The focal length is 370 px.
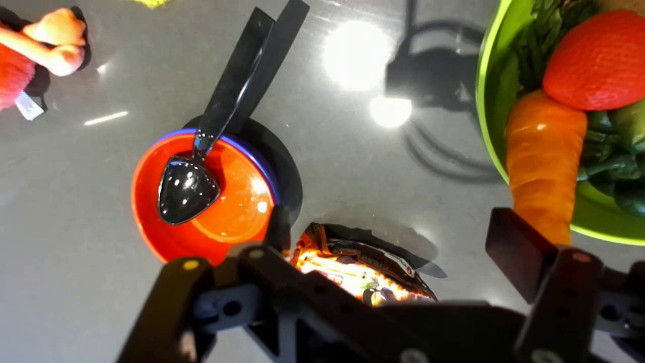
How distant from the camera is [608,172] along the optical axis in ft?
0.759

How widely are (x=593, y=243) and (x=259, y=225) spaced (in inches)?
11.46

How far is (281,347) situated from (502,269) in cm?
9.8

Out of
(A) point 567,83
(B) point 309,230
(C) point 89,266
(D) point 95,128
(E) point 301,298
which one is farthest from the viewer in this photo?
(C) point 89,266

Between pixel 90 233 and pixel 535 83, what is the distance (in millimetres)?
500

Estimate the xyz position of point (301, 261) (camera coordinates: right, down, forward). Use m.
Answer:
(-0.020, 0.073, 0.339)

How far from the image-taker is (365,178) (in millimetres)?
336

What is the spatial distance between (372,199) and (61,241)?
16.43 inches

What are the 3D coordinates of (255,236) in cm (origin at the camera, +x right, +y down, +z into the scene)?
(-6.7, 5.4, 36.5)

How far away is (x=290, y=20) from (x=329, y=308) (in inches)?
10.43

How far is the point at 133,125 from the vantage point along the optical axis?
376 mm

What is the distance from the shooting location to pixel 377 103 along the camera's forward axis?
12.01 inches

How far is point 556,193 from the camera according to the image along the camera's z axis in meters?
0.178

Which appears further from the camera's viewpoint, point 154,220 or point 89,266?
point 89,266

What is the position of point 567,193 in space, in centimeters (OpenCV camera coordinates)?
(11.8, 0.6, 17.9)

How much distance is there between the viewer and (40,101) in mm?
392

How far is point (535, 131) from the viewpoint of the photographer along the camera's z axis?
0.199m

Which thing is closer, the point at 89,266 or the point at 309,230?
the point at 309,230

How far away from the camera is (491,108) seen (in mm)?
222

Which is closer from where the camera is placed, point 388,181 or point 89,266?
point 388,181

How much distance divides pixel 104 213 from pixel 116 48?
200 millimetres

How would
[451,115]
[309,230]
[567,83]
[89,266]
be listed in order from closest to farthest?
1. [567,83]
2. [451,115]
3. [309,230]
4. [89,266]

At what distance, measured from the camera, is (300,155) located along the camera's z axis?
0.343 meters
